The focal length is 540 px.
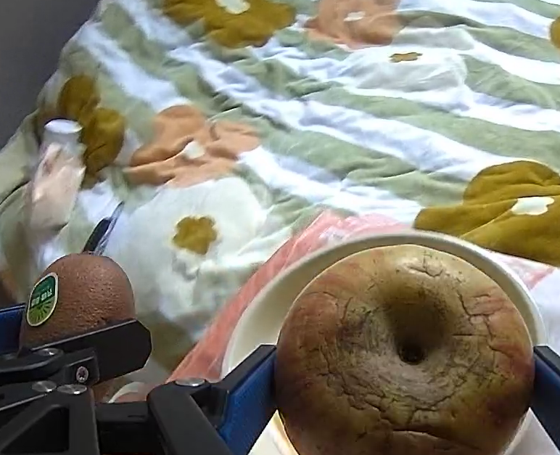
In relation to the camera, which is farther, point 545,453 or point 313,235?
point 313,235

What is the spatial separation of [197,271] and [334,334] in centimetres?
64.1

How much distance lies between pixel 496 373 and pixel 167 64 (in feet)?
3.706

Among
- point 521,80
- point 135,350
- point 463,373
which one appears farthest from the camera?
point 521,80

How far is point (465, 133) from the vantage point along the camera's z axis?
79.6cm

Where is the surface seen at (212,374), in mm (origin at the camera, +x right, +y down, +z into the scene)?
(-50, 102, 370)

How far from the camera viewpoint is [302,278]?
0.383 metres

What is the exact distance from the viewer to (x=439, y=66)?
3.019 feet

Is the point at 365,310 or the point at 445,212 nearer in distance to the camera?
the point at 365,310

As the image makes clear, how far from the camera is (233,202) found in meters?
0.831

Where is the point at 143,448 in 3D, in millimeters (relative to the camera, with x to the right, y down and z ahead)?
(-26, 39, 89)

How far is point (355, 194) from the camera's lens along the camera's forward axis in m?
0.778

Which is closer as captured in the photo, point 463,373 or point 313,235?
point 463,373

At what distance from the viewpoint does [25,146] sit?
1.138m

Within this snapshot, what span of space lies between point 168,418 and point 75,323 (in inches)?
4.22

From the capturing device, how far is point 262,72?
1096 mm

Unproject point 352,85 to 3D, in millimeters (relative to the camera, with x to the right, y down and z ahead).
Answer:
(130, -266, 989)

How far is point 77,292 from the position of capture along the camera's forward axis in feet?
0.611

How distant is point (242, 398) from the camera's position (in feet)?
0.361

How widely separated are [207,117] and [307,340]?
38.50 inches

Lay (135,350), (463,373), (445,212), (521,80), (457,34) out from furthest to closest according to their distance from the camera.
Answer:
(457,34) → (521,80) → (445,212) → (135,350) → (463,373)
